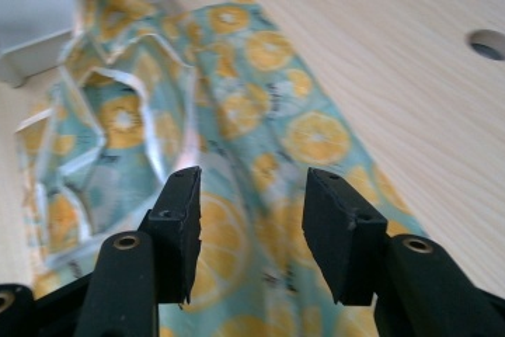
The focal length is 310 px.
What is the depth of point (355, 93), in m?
0.30
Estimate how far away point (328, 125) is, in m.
0.26
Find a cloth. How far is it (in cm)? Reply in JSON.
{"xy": [187, 90], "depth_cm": 23.0}
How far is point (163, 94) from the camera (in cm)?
21.7
